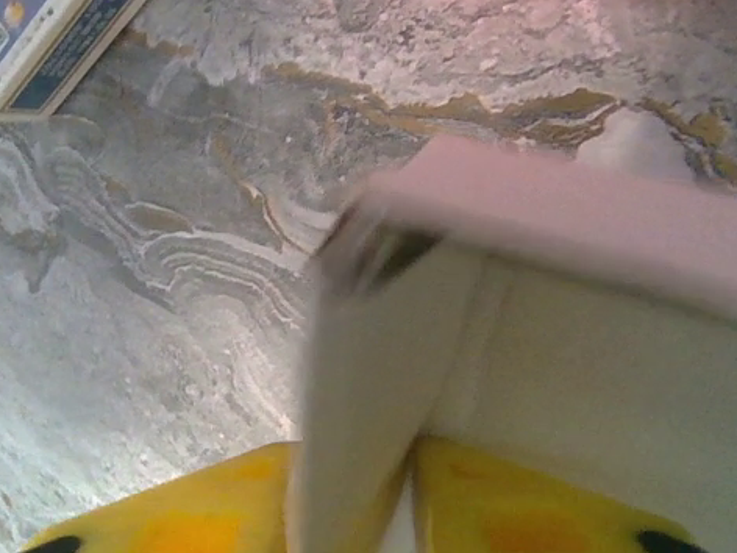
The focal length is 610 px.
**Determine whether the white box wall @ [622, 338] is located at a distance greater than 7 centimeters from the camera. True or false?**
True.

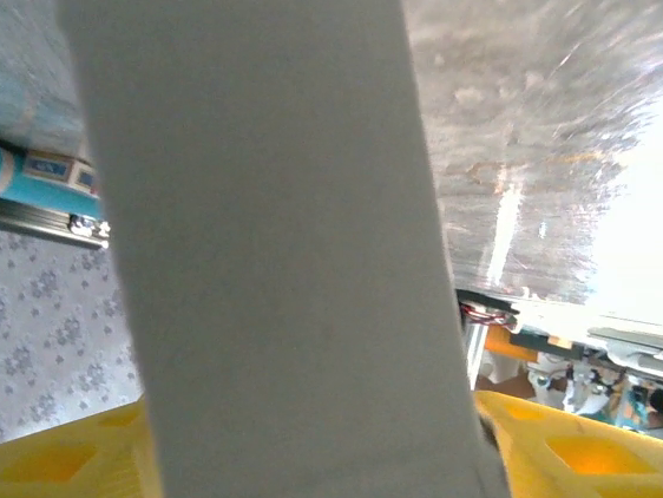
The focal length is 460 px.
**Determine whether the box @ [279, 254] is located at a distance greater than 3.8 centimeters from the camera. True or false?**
True.

